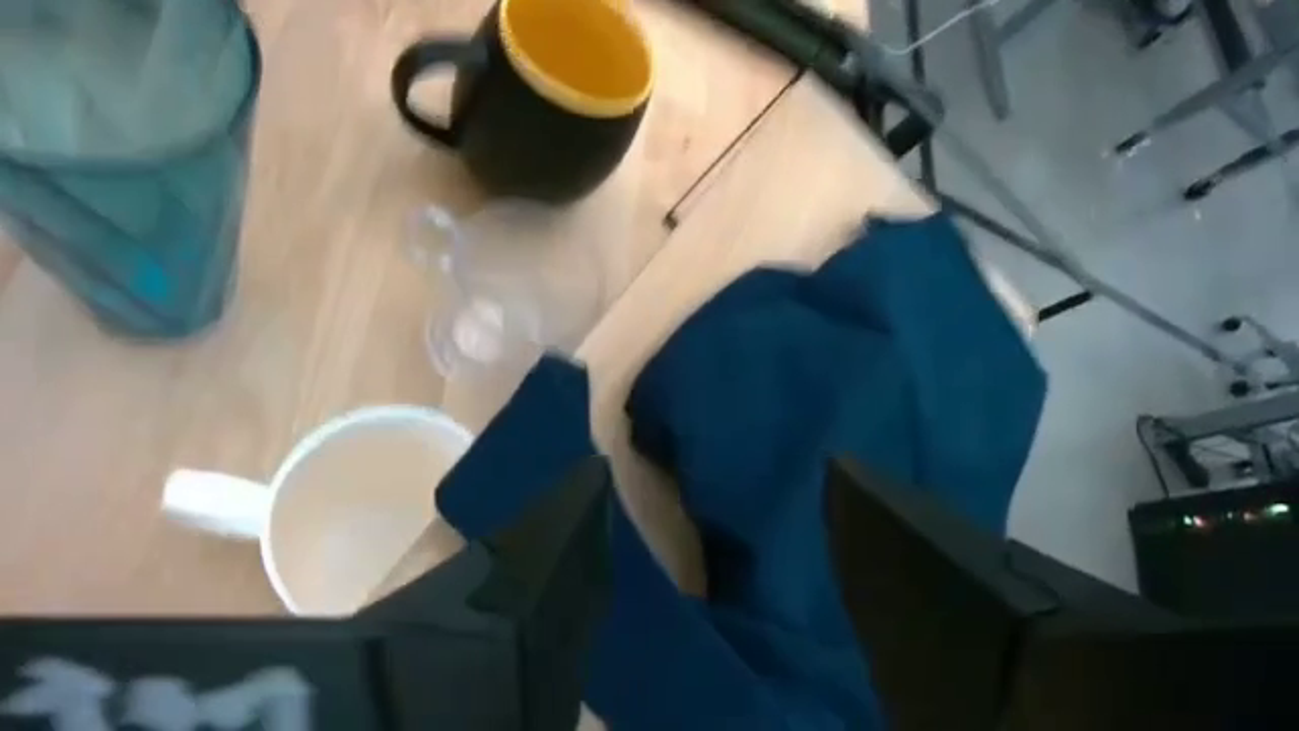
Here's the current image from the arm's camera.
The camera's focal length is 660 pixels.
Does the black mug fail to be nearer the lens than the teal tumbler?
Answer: Yes.
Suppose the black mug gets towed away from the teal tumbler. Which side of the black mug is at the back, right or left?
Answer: Left.
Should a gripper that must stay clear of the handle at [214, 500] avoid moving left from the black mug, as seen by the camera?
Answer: Yes.
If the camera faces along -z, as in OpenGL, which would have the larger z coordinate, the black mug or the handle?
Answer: The handle.
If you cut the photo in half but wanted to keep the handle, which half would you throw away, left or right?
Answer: Right.
